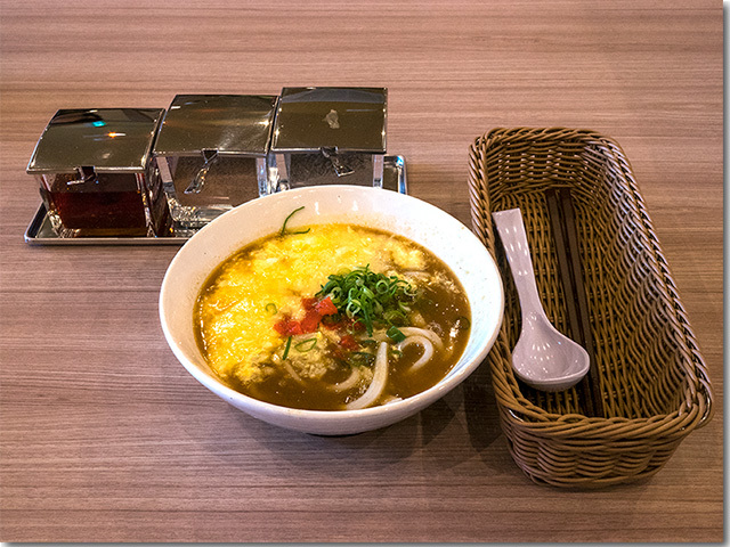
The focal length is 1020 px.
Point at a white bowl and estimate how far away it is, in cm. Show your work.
Position in the image: (334, 210)
Edge pixels: (160, 295), (499, 282)
Apparent size = sqrt((499 - 160)^2 + (295 - 282)^2) = 339 px
Physical size: about 19.8 cm
Depth = focal length * physical size / apparent size = 1020 * 19.8 / 339 = 59.6 cm
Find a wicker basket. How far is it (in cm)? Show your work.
Position in the image: (616, 312)
Edge pixels: (548, 131), (630, 480)
Apparent size = sqrt((630 - 548)^2 + (480 - 131)^2) = 359 px
Physical size: about 21.5 cm
Depth = focal length * physical size / apparent size = 1020 * 21.5 / 359 = 61.1 cm
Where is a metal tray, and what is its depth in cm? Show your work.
Position in the image: (49, 235)
Edge pixels: (25, 242), (405, 177)
Apparent size = sqrt((405 - 25)^2 + (242 - 177)^2) = 386 px
Physical size: about 26.7 cm
Depth = focal length * physical size / apparent size = 1020 * 26.7 / 386 = 70.6 cm
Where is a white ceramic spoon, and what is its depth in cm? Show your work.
Position in the image: (537, 332)
Edge pixels: (503, 211), (558, 389)
Apparent size = sqrt((558 - 503)^2 + (389 - 211)^2) = 186 px
Physical size: about 11.1 cm
Depth = focal length * physical size / apparent size = 1020 * 11.1 / 186 = 60.9 cm
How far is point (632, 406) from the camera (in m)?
0.589
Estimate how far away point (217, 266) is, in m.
0.607
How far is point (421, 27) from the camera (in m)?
0.929
